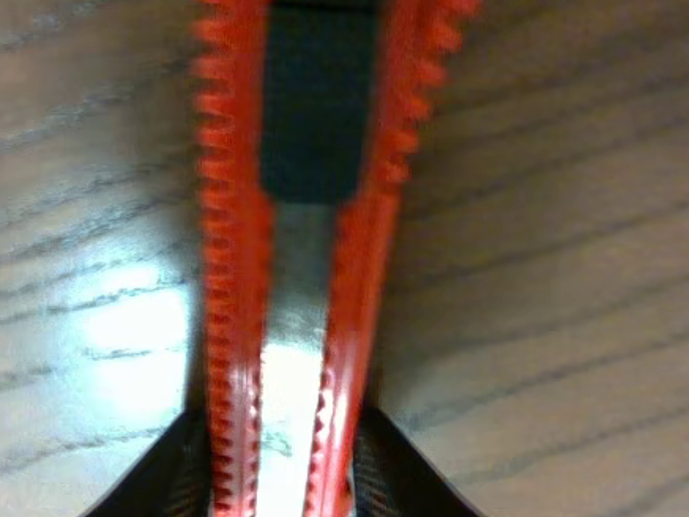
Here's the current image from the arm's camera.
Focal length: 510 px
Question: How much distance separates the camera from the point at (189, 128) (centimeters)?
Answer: About 7.0 centimeters.

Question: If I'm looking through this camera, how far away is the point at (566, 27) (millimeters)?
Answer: About 69 millimeters.

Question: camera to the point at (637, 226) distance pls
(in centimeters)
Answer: About 8.3 centimeters.

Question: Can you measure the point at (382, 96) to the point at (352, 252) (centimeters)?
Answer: About 2.3 centimeters.

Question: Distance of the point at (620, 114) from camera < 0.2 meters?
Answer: Yes.

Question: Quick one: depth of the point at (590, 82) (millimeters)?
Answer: About 72 millimeters.

